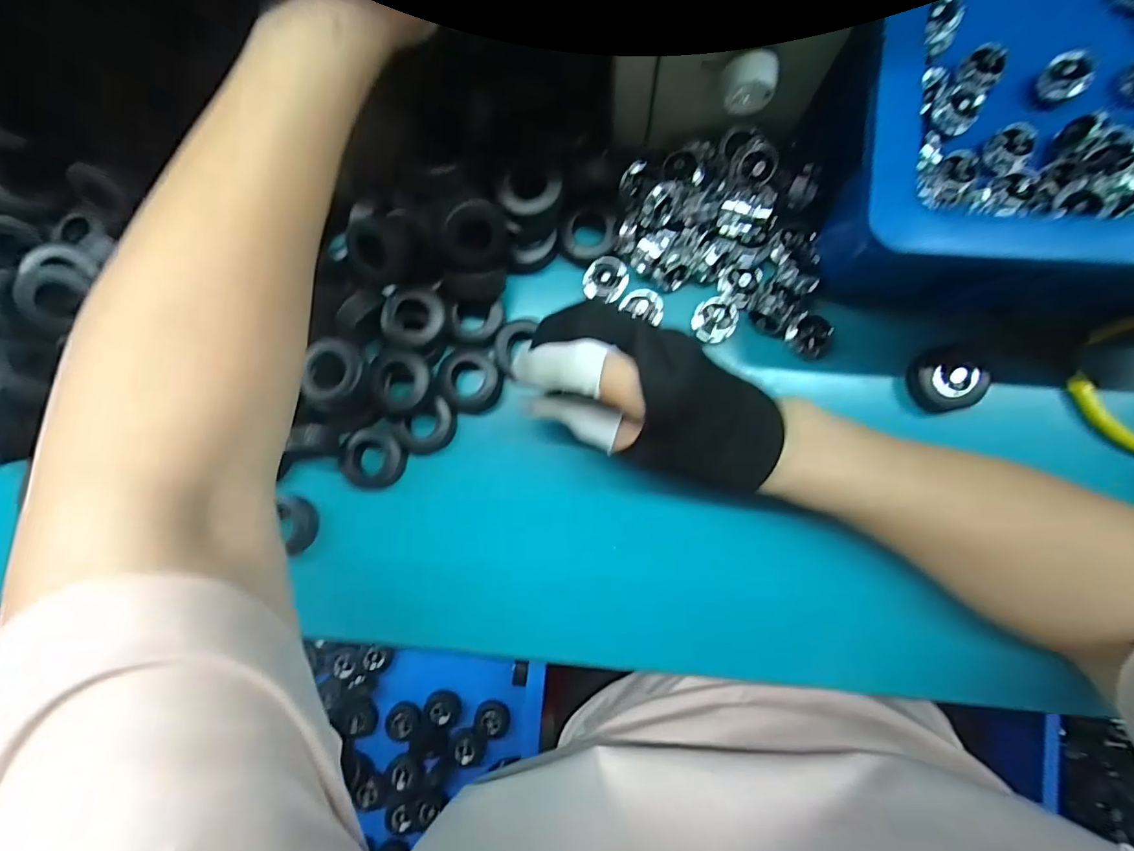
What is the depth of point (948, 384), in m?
0.279
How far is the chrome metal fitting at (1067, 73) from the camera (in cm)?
28.5
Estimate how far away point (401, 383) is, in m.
0.290
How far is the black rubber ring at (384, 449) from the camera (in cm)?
31.1
